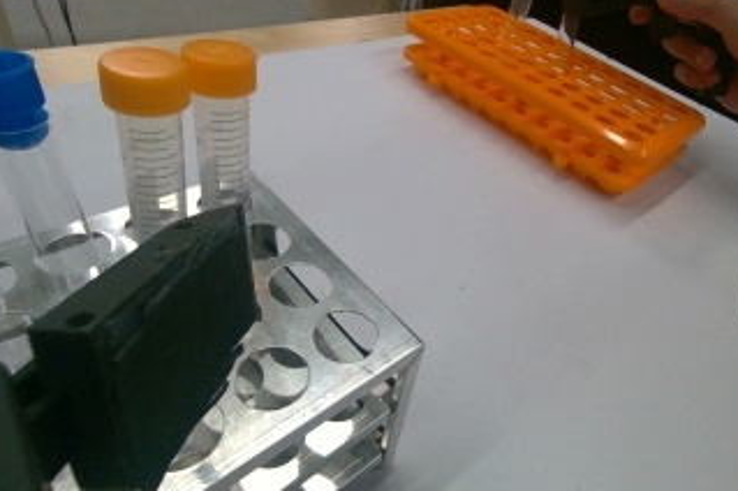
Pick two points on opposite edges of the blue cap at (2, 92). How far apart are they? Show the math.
True size ≈ 2.3 cm
Endpoints: (2, 49), (2, 147)
Apparent size = 147 - 49 = 98 px
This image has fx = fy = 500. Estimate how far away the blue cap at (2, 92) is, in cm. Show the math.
Depth = focal length * true size / apparent size = 500 * 2.3 / 98 = 11.7 cm
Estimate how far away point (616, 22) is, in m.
1.182
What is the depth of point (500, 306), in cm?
26.8
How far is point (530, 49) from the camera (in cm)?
43.8
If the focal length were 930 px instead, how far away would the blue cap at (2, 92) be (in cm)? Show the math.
Depth = focal length * true size / apparent size = 930 * 2.3 / 98 = 21.8 cm
